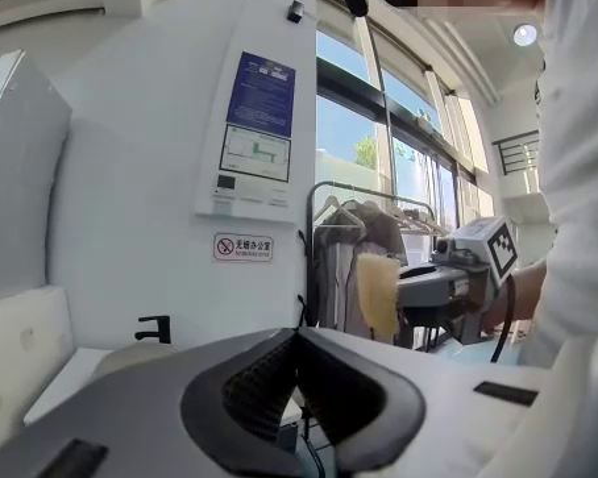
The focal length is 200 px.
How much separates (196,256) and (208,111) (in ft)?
2.050

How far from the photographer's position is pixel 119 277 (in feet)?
1.903

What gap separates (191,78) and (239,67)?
236 millimetres

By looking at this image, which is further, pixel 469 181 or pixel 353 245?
pixel 469 181

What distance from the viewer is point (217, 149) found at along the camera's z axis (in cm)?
72.3

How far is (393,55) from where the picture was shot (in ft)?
6.279

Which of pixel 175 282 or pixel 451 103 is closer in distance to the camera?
pixel 175 282

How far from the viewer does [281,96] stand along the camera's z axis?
2.762 ft

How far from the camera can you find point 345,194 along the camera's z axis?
988 millimetres

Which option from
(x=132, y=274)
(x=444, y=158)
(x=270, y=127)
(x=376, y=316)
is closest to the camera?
(x=376, y=316)

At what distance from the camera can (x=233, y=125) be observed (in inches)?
29.41

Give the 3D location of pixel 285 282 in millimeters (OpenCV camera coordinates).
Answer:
(-61, 195, 875)

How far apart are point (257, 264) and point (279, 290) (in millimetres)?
156

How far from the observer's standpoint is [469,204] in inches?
94.90

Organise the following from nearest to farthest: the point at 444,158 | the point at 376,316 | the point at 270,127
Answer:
the point at 376,316 < the point at 270,127 < the point at 444,158

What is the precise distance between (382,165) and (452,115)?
2.545 m

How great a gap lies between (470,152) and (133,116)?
13.466ft

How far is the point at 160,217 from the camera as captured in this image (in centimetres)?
65.6

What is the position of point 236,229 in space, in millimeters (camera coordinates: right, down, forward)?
(-257, -37, 789)

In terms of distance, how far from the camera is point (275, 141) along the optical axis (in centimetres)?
82.7

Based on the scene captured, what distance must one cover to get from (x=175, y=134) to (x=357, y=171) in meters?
1.260

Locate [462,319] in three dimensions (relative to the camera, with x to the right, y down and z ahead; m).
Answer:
(0.200, 0.100, 0.195)

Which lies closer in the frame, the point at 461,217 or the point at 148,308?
the point at 148,308
